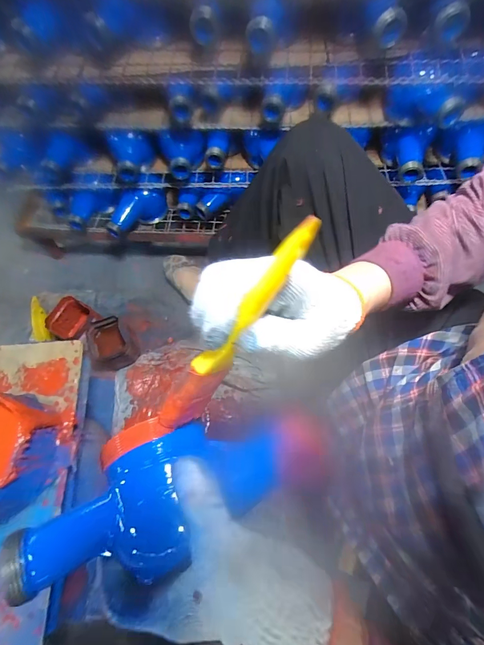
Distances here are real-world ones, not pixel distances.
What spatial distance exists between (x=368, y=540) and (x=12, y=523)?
434 millimetres

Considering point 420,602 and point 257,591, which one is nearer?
point 257,591

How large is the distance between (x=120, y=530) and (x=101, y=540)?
0.52 inches

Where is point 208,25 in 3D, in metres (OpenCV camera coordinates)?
(-0.045, -0.404, 0.446)

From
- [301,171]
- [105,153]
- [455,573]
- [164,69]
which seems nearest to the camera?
[455,573]

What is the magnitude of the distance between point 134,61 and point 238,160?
0.258 meters

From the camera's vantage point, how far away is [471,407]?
8.29 inches

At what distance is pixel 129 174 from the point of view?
24.57 inches

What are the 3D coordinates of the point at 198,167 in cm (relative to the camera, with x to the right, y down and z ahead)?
(-8.9, -32.1, 68.0)

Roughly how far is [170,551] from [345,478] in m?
0.279

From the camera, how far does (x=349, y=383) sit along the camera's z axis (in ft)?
1.395

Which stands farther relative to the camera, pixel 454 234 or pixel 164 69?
pixel 164 69

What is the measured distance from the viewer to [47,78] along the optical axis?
0.499 metres

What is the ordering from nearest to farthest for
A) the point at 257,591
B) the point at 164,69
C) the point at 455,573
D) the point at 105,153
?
the point at 257,591 < the point at 455,573 < the point at 164,69 < the point at 105,153

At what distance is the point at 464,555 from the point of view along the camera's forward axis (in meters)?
0.257

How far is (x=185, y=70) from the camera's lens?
0.489m

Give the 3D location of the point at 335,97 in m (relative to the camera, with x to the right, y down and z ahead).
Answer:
(0.145, -0.348, 0.508)

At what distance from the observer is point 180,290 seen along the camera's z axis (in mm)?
769

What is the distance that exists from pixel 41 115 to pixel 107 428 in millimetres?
588

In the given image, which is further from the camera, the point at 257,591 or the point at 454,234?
the point at 454,234

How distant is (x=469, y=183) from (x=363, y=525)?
367mm

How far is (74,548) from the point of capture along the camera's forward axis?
21.1 centimetres

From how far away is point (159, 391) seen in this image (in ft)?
2.338
